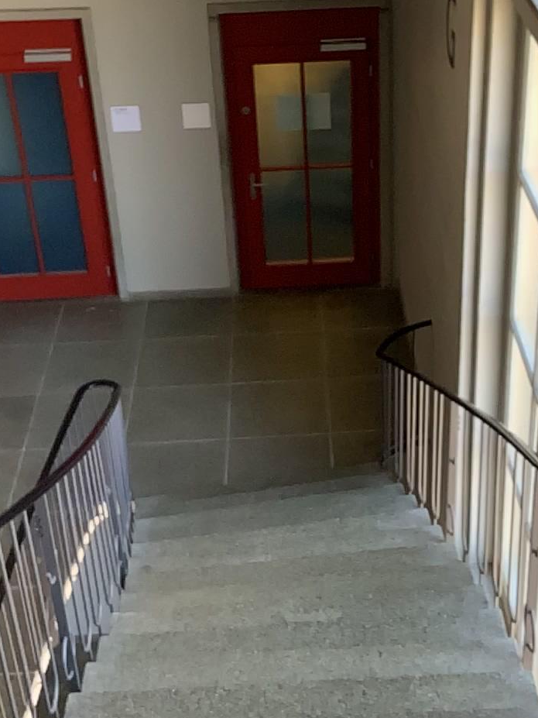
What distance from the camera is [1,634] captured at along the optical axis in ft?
11.8

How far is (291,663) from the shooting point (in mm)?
4559

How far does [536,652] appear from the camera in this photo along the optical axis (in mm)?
4228

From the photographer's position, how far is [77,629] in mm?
4751

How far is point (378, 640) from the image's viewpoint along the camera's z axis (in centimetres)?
476
